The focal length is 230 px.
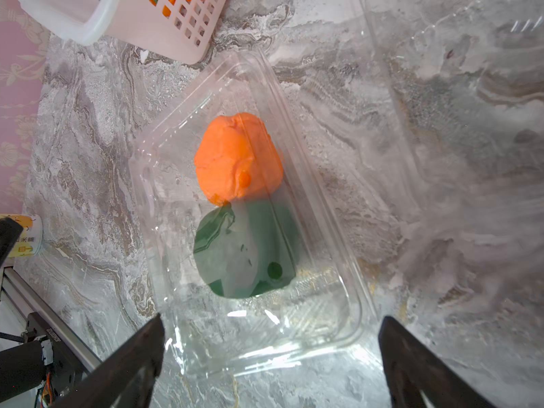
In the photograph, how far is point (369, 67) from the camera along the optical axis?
0.17 metres

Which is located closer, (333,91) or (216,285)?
(216,285)

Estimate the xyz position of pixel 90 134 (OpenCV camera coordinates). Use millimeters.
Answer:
(-296, -106, 366)

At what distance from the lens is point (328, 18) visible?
183 millimetres

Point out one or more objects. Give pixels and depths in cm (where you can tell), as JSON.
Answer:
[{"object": "clear plastic container", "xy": [259, 336]}, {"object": "dark green fruit", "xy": [245, 251], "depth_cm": 14.0}]

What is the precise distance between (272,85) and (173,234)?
179 mm

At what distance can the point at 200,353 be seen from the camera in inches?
8.85

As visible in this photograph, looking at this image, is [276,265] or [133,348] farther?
[276,265]

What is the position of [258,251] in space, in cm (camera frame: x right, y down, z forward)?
(-0.8, 2.7, 13.9)

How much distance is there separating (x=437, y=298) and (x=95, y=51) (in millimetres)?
548

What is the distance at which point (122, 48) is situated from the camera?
0.34 meters

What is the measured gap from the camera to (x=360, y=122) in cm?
16.7

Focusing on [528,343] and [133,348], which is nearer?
[133,348]

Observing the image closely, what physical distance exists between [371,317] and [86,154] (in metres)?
0.45

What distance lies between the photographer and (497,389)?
0.13 m

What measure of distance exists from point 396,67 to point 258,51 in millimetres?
123

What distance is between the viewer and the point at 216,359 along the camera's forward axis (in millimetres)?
215

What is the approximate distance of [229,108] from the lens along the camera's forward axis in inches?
8.96
